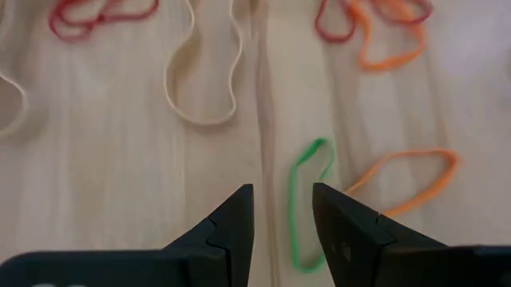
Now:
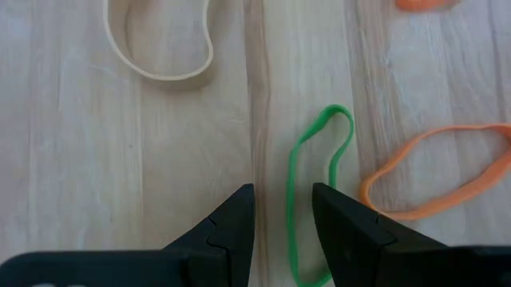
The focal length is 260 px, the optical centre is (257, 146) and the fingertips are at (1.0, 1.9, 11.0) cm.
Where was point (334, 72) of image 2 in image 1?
[319, 116]
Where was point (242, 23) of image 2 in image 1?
[254, 83]
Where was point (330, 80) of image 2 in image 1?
[317, 121]
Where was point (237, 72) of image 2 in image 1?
[252, 116]
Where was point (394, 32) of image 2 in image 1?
[361, 86]
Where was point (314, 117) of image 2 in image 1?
[307, 146]
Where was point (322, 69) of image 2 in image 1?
[311, 114]
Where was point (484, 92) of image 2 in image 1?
[428, 128]
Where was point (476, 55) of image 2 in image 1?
[421, 102]
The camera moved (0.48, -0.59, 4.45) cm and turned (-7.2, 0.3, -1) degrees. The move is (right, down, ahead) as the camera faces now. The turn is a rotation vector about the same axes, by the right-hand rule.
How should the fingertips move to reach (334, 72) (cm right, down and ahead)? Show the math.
In image 1: (319, 116)
Lens distortion: small
Without the rotation = (319, 116) rotated by (7.2, -0.3, 1) degrees = (320, 83)
Parallax in x = 320 - 334 = -14 px
Pixels from centre = 320 - 257 = 63 px
Depth = (focal length × move right - pixels from centre × move ahead) / parallax = (260 × 0.48 - 63 × 4.45) / (-14) = (124.8 - 280.35) / (-14) = -155.55 / (-14) = 11.1 cm
Right of the camera = (x - centre x) × depth / focal length = (334 - 257) × 11.1 / 260 = 3.3 cm
Down from the camera = (y - centre y) × depth / focal length = (72 - 146) × 11.1 / 260 = -3.2 cm
From the fingertips = (right, down, depth) - fingertips = (3.3, -3.2, 11.1) - (1.0, 1.9, 11.0) = (2.3, -5.1, 0.1) cm
Between the fingers? no
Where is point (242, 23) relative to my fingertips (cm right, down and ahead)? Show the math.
In image 1: (254, 83)
Lens distortion: small
Without the rotation = (254, 83) rotated by (7.2, -0.3, 1) degrees = (254, 47)
Parallax in y = 47 - 23 = 24 px
Pixels from centre = 47 - 146 = -99 px
Depth = (focal length × move down - pixels from centre × move ahead) / parallax = (260 × (-0.59) - (-99) × 4.45) / 24 = (-153.4 - (-440.55)) / 24 = 287.15 / 24 = 12.0 cm
Right of the camera = (x - centre x) × depth / focal length = (242 - 257) × 12.0 / 260 = -0.7 cm
Down from the camera = (y - centre y) × depth / focal length = (23 - 146) × 12.0 / 260 = -5.7 cm
From the fingertips = (right, down, depth) - fingertips = (-0.7, -5.7, 12.0) - (1.0, 1.9, 11.0) = (-1.7, -7.6, 1.0) cm
Between the fingers? no
